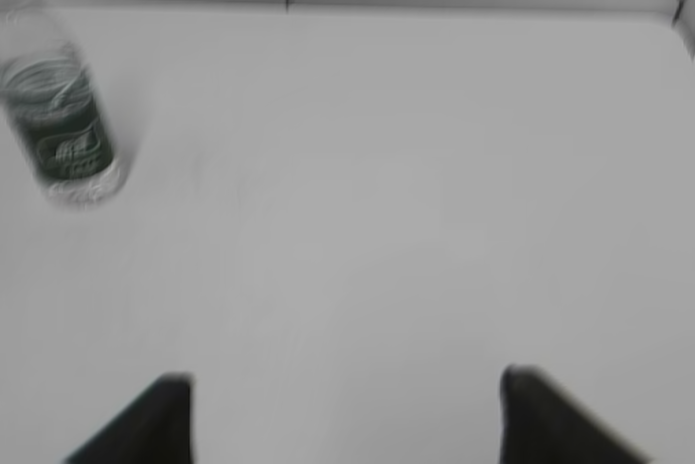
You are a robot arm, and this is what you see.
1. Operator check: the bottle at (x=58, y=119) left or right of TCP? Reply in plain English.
From the hand's current position, the bottle at (x=58, y=119) is to the left.
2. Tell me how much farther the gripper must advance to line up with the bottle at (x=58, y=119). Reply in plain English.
The bottle at (x=58, y=119) lies ahead of the gripper tips, along the gripper axis, by 344 millimeters.
